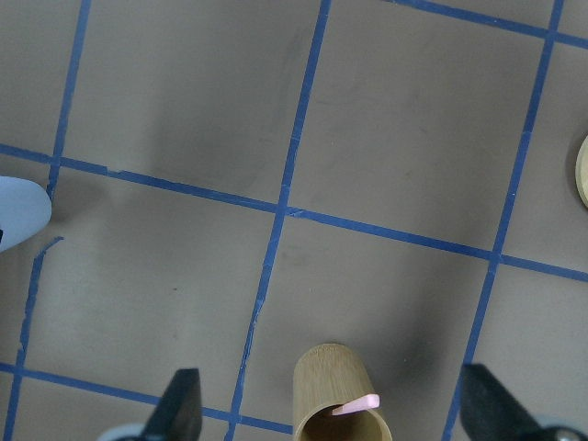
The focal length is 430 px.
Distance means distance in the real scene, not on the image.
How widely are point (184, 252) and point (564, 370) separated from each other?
1.434 ft

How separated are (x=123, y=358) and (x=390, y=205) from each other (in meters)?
0.34

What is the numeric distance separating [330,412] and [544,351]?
0.24m

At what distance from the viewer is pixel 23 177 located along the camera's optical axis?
17.87 inches

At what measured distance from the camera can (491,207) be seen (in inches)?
17.87

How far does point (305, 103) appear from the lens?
44.6 cm

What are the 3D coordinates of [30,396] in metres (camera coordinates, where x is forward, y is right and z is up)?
(0.474, -0.296, -0.197)

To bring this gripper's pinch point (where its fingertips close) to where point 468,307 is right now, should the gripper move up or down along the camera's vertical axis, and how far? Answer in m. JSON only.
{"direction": "down", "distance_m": 0.036}

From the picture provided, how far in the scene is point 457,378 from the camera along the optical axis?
47.0cm

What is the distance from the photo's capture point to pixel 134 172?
17.83 inches

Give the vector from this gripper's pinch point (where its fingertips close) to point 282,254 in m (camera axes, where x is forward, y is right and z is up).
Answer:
(0.299, -0.026, 0.021)

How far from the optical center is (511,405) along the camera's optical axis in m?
0.12

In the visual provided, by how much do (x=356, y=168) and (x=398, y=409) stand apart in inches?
10.61

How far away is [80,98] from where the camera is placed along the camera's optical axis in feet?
1.47

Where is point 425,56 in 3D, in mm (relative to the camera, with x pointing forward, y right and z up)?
(441, 134, 170)

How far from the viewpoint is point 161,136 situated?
1.474 feet

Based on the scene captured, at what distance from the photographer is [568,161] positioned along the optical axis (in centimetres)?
45.0

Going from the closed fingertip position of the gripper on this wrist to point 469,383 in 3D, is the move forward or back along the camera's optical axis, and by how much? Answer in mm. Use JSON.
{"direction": "back", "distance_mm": 22}

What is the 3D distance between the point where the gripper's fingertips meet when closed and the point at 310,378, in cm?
25.1

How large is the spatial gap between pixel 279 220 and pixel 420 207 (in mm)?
150

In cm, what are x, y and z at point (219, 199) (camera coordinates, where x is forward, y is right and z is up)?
(45.5, -8.2, 2.2)

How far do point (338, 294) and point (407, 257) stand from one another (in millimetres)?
84

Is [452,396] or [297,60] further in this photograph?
[452,396]
